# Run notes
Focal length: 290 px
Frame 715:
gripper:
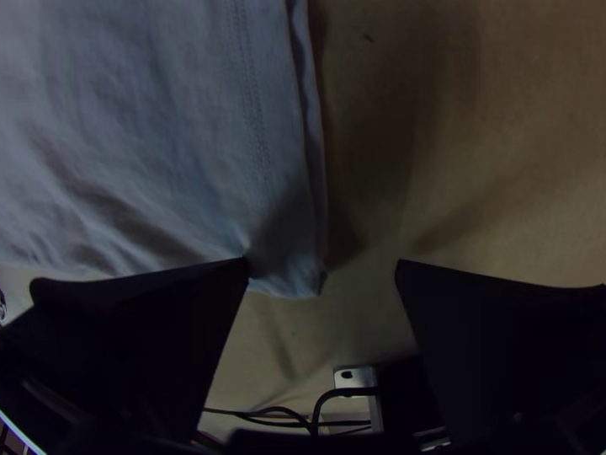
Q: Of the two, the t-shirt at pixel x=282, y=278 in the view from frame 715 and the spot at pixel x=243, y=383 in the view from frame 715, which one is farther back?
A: spot at pixel x=243, y=383 in the view from frame 715
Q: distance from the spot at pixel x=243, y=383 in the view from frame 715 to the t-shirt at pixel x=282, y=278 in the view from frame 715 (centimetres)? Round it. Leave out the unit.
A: 13
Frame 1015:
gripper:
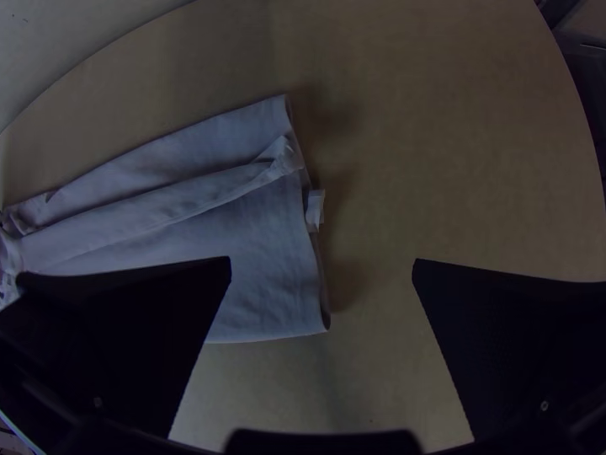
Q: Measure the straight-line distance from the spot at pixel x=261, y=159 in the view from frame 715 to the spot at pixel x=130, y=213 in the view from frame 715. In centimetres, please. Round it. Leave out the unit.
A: 7
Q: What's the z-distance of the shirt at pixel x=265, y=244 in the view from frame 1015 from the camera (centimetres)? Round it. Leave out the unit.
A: 23
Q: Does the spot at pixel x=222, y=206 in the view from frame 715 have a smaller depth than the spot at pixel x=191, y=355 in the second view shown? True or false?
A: False
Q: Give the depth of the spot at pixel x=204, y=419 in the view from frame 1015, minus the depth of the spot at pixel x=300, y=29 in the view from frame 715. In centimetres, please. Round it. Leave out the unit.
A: 18
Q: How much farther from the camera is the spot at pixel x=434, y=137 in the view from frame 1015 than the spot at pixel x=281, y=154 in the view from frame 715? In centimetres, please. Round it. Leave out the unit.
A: 11
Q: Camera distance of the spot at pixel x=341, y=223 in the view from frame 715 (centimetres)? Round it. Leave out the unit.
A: 11
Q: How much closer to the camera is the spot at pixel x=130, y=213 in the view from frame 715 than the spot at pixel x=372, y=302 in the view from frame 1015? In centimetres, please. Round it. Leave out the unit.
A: 11
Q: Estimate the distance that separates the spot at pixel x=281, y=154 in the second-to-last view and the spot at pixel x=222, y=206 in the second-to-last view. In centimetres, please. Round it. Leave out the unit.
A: 3
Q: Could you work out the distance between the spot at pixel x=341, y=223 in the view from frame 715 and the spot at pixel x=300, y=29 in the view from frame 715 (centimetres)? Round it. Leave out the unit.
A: 7
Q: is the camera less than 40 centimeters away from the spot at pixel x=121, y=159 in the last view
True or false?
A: True
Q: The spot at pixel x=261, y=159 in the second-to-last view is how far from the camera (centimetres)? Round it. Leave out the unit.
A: 10
